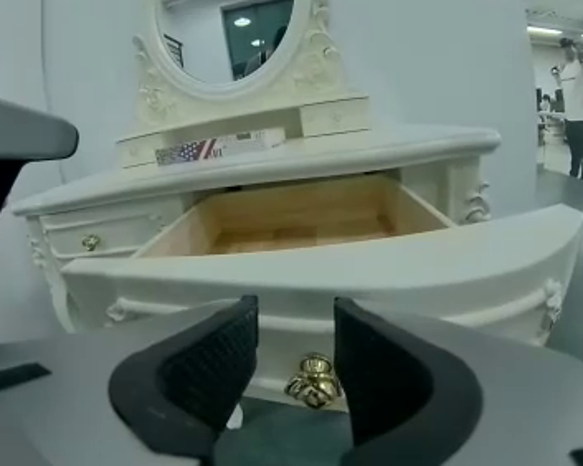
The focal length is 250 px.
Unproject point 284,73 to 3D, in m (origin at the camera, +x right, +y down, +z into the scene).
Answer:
(-0.020, -0.441, 0.601)

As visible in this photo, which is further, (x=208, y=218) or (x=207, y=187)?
(x=208, y=218)

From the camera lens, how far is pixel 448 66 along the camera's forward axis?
1.857 feet

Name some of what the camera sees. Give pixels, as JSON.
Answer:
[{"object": "knob", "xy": [312, 380]}]

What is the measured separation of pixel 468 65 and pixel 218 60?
79.4 cm

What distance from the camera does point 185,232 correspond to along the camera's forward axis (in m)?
0.351

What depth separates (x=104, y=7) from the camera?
20.88 inches

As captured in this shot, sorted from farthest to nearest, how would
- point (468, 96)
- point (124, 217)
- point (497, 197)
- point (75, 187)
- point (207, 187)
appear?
point (497, 197), point (468, 96), point (75, 187), point (124, 217), point (207, 187)

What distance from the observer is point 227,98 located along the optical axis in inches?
25.11

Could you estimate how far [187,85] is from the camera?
2.056 feet

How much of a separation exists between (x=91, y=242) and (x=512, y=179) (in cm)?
120.7

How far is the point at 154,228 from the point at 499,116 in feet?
3.330

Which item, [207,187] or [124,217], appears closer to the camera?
[207,187]

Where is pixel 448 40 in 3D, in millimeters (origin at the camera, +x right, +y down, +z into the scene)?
(486, -558, 531)

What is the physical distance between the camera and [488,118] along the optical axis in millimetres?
620

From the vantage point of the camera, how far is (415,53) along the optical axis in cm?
55.9

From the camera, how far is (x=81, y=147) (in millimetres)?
775

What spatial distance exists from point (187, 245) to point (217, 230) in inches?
3.78
